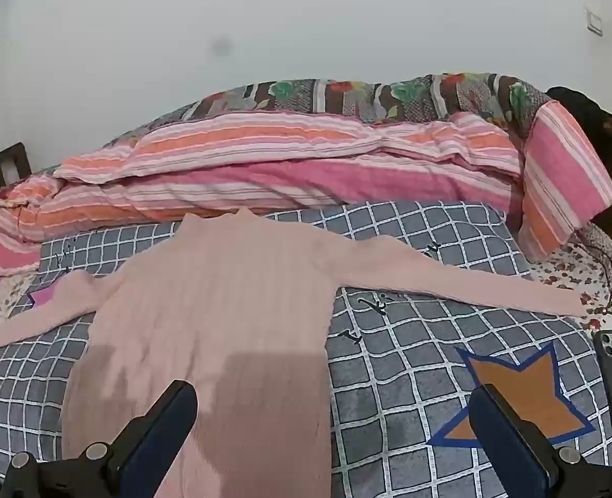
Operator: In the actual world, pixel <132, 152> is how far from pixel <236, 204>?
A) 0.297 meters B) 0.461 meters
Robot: A) 0.297 meters
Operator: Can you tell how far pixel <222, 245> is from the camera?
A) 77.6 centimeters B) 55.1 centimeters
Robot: B) 55.1 centimeters
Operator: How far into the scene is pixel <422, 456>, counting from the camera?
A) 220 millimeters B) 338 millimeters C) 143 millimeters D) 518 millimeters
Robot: A) 220 millimeters
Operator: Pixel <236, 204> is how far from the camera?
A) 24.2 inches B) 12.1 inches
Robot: A) 24.2 inches
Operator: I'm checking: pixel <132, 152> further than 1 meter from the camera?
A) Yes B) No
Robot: B) No
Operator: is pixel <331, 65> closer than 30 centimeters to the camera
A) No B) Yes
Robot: A) No
